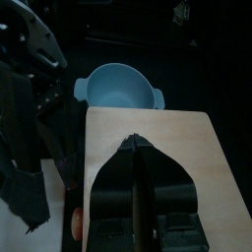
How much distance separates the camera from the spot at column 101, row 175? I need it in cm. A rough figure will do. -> Around 8 centimeters
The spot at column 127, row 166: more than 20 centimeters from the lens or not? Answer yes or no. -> No
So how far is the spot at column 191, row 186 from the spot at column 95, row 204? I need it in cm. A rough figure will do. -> Around 5 centimeters
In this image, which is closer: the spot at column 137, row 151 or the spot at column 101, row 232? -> The spot at column 101, row 232
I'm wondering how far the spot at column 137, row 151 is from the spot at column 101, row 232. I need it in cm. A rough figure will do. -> Around 6 centimeters
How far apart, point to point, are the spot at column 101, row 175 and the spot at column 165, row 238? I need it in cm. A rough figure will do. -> Around 4 centimeters
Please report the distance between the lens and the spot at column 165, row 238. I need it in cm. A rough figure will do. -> Around 7 centimeters
